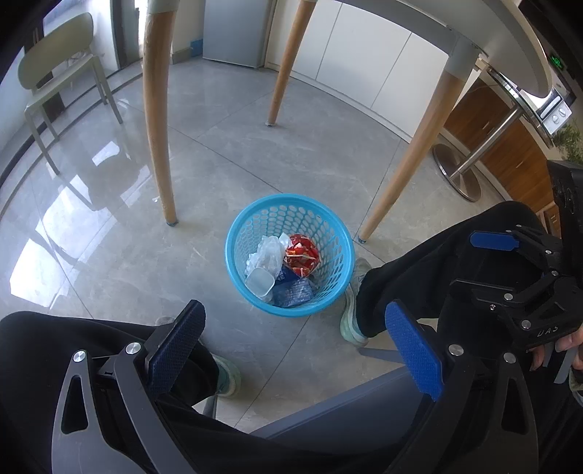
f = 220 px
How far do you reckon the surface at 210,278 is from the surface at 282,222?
Around 0.273 m

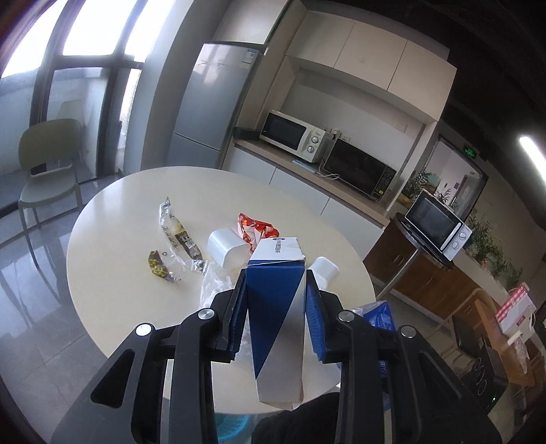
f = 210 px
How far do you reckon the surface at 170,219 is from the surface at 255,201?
Around 0.309 m

